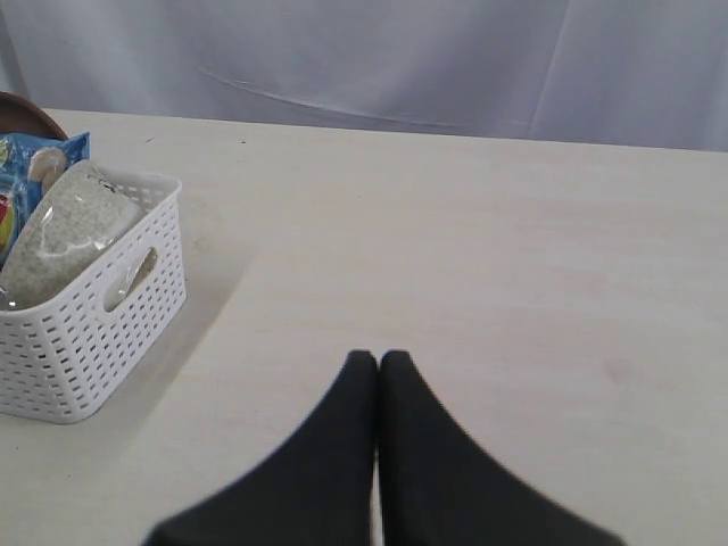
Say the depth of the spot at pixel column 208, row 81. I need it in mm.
989 millimeters or so.

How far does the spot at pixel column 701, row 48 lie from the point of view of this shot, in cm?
About 79.8 centimeters.

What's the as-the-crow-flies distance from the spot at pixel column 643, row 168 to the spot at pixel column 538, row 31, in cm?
~33.3 centimeters

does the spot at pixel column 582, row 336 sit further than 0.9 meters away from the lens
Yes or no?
No

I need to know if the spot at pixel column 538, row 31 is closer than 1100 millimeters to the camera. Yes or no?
Yes

